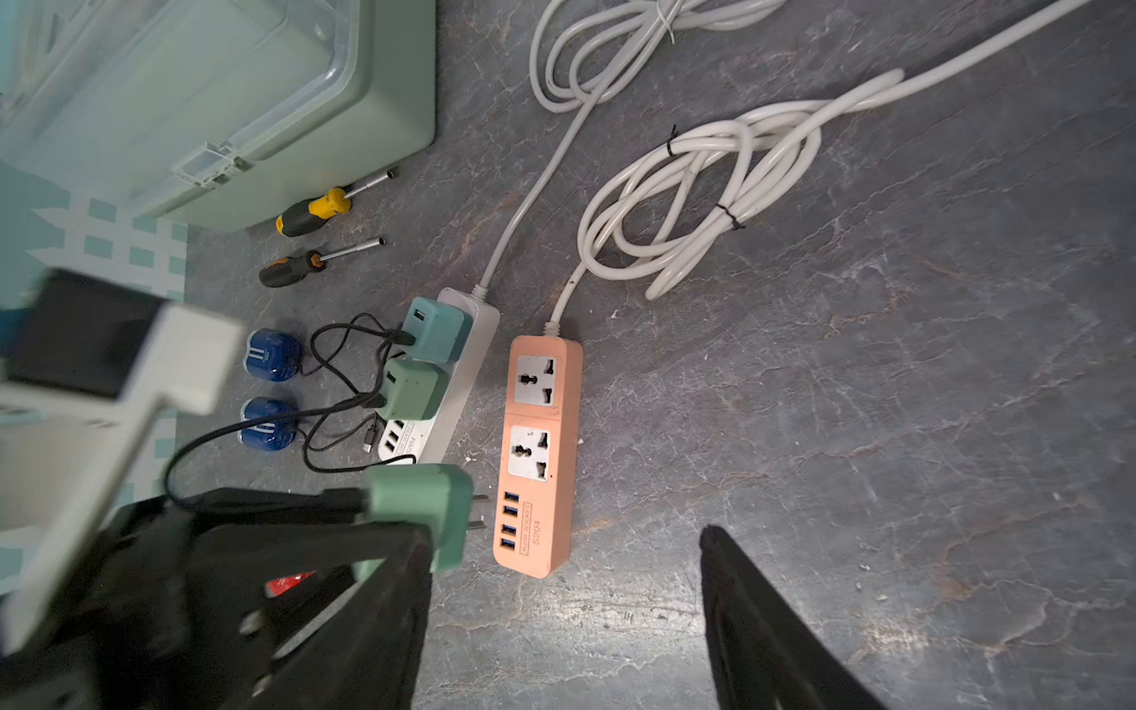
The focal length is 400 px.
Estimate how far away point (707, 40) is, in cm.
29.8
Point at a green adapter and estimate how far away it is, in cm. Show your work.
Pixel: (423, 494)
Edge pixels: (367, 510), (468, 520)
Apparent span = sqrt((468 - 367)^2 + (520 - 510)^2) = 101 px
Actual span ≈ 4.5 cm
Depth = focal length * actual span / apparent span = 400 * 4.5 / 101 = 17.8 cm
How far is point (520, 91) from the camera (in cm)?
37.6
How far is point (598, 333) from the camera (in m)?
0.310
